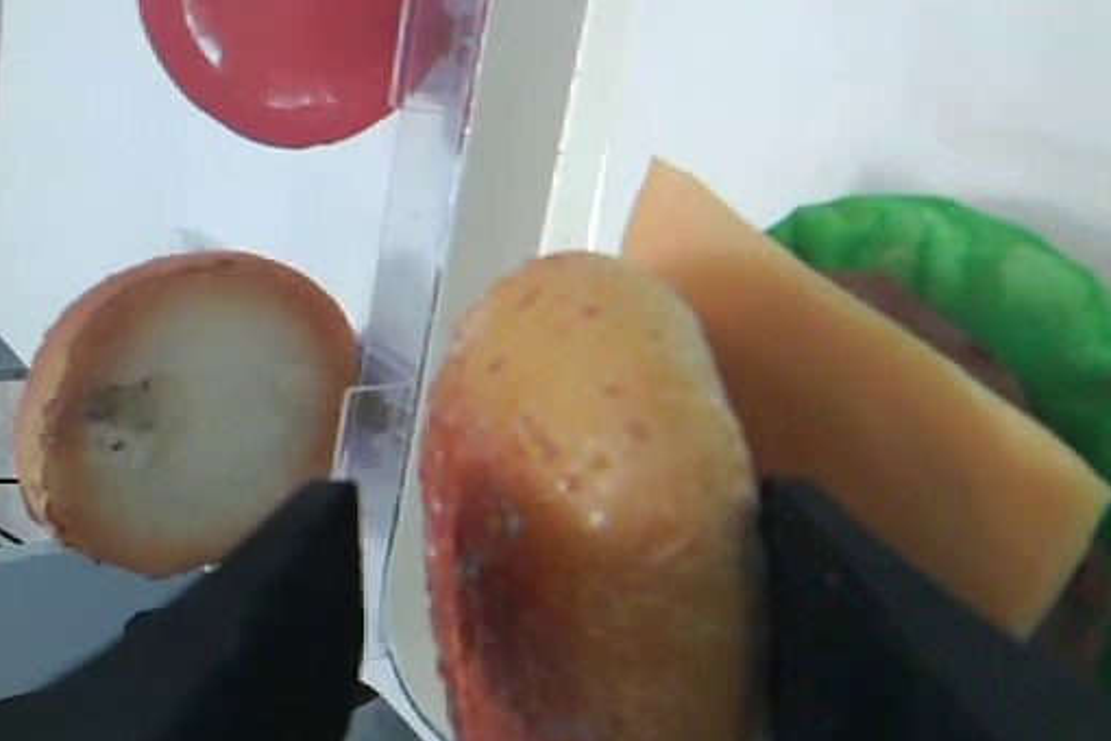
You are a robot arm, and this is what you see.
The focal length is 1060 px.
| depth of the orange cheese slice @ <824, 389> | 0.152 metres |
